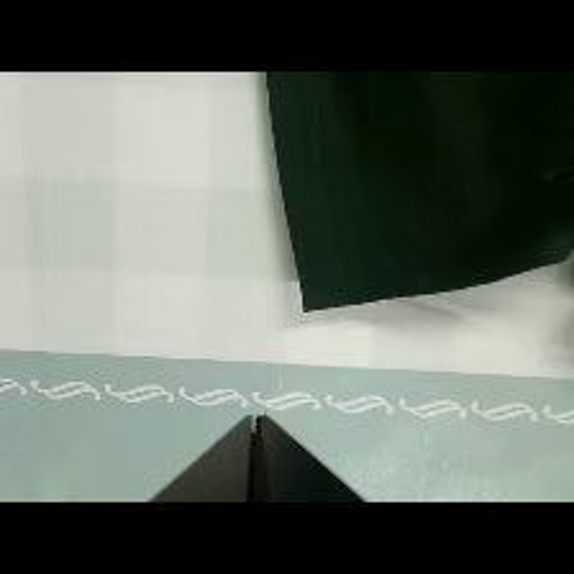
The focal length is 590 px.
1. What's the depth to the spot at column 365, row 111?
26.3 centimeters.
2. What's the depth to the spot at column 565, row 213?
27.7 centimeters.
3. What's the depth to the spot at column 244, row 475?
15.3 centimeters.
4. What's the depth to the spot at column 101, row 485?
31.4 centimeters.
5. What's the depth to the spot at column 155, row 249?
28.1 centimeters.
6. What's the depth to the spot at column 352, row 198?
27.4 centimeters.
